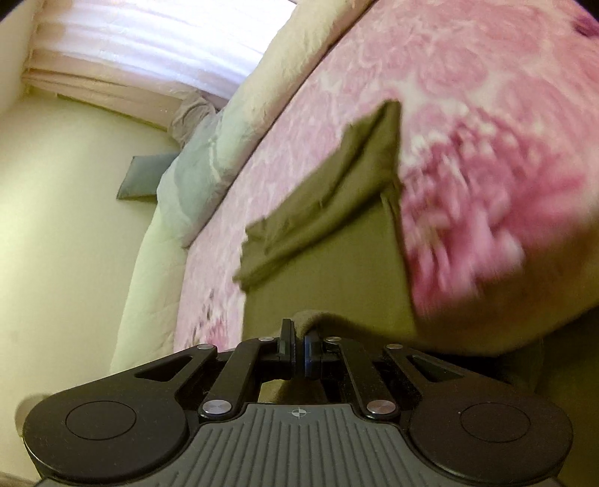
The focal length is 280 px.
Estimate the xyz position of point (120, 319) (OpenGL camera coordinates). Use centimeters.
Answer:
(-98.6, -33.0, -129.0)

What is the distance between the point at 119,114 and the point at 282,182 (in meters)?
2.22

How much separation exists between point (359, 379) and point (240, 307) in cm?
56.0

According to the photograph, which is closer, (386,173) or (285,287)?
(386,173)

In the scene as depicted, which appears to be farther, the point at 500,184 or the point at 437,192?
the point at 437,192

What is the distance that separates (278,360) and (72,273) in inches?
67.48

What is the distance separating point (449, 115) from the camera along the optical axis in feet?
0.83

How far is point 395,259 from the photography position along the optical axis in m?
0.27

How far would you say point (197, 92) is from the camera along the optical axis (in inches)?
69.47

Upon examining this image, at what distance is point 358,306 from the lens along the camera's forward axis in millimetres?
271

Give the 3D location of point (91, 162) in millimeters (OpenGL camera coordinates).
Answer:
(-1505, 707, -1528)

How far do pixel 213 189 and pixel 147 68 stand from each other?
1.48 meters

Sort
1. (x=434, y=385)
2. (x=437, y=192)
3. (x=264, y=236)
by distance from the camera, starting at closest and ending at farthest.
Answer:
(x=434, y=385) → (x=437, y=192) → (x=264, y=236)

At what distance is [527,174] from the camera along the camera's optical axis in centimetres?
16.5

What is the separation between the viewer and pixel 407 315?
0.795ft

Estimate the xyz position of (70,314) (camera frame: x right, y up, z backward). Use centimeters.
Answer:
(-125.5, -29.7, -113.0)

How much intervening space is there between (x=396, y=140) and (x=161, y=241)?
1419 mm

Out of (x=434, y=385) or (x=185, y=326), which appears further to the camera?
(x=185, y=326)

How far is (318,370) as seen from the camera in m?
0.10

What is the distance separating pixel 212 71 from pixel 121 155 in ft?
3.04

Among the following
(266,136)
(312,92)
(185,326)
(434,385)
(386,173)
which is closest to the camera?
(434,385)

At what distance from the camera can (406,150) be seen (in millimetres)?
304

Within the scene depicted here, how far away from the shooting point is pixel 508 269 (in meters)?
0.18
